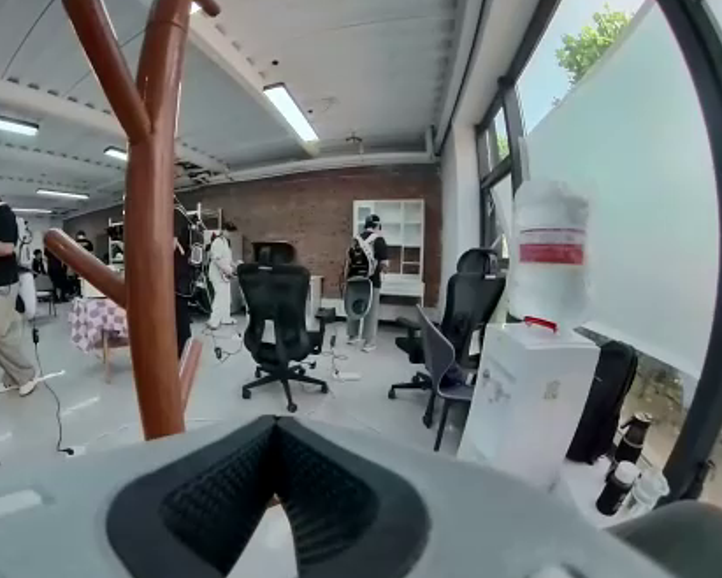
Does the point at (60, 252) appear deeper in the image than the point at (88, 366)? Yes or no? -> No.
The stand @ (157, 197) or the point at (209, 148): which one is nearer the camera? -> The stand @ (157, 197).
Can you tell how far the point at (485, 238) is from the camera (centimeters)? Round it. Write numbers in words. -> Two hundred eighty-seven centimetres.
